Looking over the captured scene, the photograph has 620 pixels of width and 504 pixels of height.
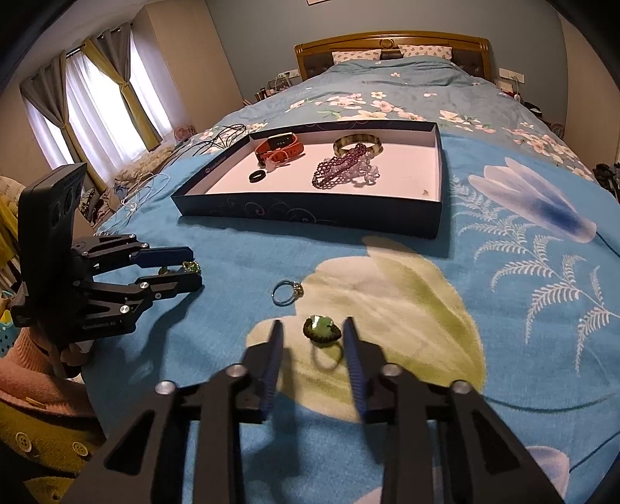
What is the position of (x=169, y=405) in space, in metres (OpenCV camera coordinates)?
(-0.043, 0.042, 0.054)

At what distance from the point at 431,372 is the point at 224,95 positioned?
3159mm

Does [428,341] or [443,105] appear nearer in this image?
[428,341]

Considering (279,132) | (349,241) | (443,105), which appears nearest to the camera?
(349,241)

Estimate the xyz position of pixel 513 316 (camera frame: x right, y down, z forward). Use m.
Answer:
(0.120, 0.028, 0.101)

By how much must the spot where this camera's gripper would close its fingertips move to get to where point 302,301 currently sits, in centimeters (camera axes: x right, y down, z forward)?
(-0.7, -1.6, 2.0)

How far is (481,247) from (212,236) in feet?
0.783

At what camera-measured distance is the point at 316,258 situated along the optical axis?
0.558ft

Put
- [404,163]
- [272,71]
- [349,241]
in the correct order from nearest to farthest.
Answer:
[349,241] < [404,163] < [272,71]

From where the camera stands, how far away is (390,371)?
0.075m

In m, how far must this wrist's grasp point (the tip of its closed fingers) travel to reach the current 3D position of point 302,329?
0.010

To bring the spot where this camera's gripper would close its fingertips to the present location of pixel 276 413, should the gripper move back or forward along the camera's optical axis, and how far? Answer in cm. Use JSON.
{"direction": "back", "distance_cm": 2.2}

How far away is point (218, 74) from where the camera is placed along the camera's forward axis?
1.940 metres

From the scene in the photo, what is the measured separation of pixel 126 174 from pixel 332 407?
246.3cm

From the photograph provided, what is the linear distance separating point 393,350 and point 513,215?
0.534ft

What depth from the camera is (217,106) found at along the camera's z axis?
2.148 m

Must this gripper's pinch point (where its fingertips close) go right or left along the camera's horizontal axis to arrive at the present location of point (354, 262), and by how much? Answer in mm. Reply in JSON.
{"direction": "right", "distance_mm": 27}

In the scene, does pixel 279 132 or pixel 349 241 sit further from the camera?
pixel 279 132

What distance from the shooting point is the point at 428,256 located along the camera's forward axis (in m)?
0.146

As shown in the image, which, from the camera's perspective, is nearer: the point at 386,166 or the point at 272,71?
the point at 386,166

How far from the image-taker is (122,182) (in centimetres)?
156.4

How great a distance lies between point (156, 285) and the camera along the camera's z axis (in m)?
0.153

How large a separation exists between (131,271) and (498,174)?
43.7cm

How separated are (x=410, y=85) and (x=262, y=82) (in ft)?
6.590

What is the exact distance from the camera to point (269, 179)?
0.270 metres

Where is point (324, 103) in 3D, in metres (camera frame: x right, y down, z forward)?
(0.040, -0.512, 0.610)

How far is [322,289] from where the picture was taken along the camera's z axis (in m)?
0.152
